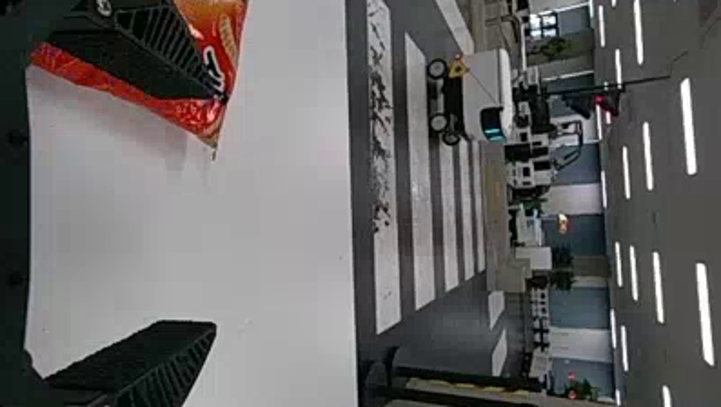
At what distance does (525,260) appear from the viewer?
7.63 meters

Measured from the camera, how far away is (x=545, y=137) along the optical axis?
355.70 inches

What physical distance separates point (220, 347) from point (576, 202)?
44.399 feet

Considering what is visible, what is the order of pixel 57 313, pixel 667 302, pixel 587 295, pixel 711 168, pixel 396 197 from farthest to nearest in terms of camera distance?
pixel 587 295 > pixel 667 302 > pixel 711 168 > pixel 396 197 > pixel 57 313

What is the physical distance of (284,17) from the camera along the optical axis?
0.45 m

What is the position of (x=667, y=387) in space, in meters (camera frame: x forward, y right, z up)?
(6.645, 5.236, -3.152)

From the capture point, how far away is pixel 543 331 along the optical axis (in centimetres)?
1222.5

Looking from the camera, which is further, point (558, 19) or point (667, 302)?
point (558, 19)

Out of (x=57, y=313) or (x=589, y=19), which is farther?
(x=589, y=19)

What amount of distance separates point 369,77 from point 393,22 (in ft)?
2.45

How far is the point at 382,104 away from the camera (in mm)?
2667

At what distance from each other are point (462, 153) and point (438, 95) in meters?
1.11

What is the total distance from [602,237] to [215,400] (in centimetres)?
1355.3

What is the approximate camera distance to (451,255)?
413.0 cm

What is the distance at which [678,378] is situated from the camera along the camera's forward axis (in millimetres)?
6062

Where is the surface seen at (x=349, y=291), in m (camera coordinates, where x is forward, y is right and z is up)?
(0.542, -0.015, -0.121)

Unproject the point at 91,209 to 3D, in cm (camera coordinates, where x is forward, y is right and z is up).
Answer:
(24.4, -16.8, -0.4)

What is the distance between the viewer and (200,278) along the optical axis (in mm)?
317

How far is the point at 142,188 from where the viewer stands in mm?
276

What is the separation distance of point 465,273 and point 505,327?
397.3 cm

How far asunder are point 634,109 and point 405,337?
25.572 ft

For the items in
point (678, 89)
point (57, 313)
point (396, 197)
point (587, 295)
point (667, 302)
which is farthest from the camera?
point (587, 295)

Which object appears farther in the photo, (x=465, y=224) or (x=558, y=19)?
(x=558, y=19)
